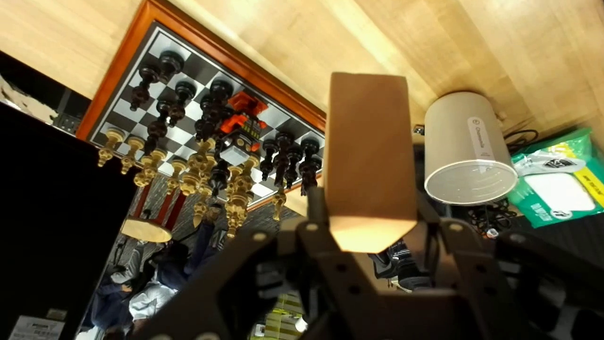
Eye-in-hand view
- will need to grip the orange triangular block, how wide is it
[cm] Reply in plain English.
- The width across the orange triangular block works out to 4.0 centimetres.
- The orange triangular block length? [cm] Reply in plain English.
- The span of the orange triangular block along its longest direction is 8.7 centimetres.
- Figure out whether the orange triangular block or the beige mug is nearer the camera. Reply in plain English.
- Comparing how far the beige mug and the orange triangular block are from the camera, the nearer is the orange triangular block.
- What's the biggest dimension of the beige mug? [cm] Reply in plain English.
- The true length of the beige mug, not its pixel size, is 14.9 centimetres.
